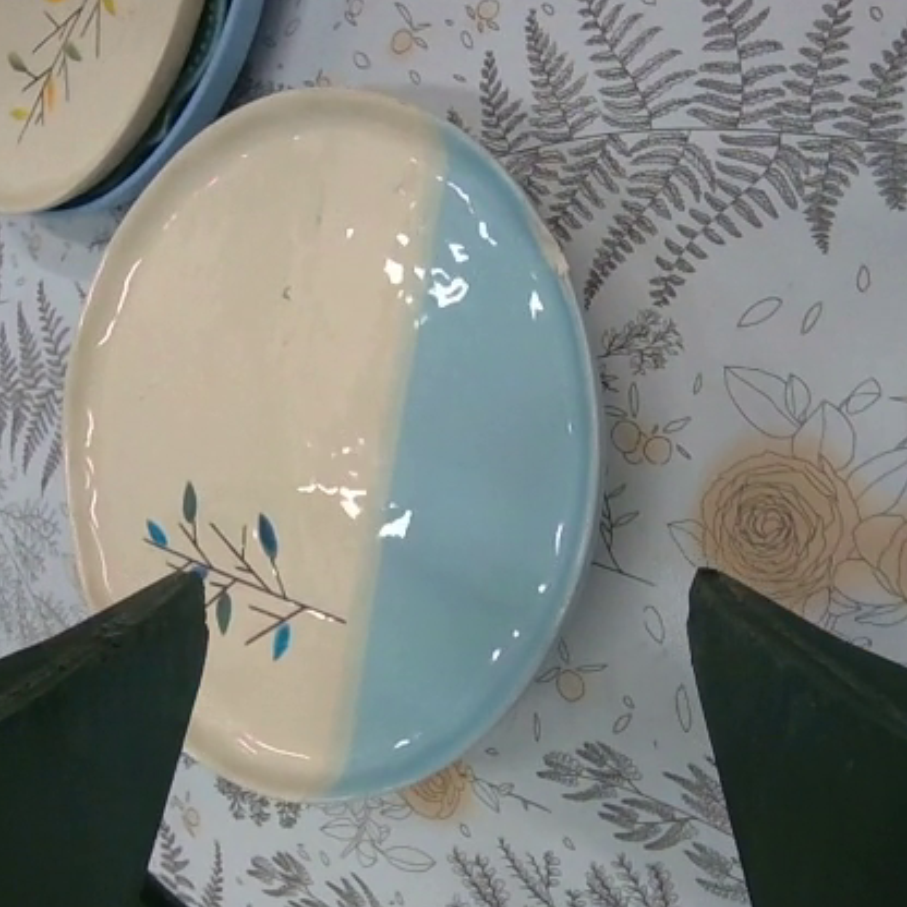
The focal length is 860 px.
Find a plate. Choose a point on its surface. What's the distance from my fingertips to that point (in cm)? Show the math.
Where the fingertips would meet: at (446, 593), depth ≈ 14.9 cm
Plate: at (334, 413), depth ≈ 24.8 cm
Forward = object depth − fingertip depth = 24.8 − 14.9 = 9.9 cm
Right of the fingertips ≈ -3.3 cm
Down from the fingertips ≈ -3.9 cm
Total distance = √(forward² + right² + down²) = √(9.9² + (-3.3)² + (-3.9)²) = 11.1 cm
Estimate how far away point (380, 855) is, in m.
0.30
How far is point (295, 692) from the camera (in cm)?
25.6
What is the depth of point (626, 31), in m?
0.25
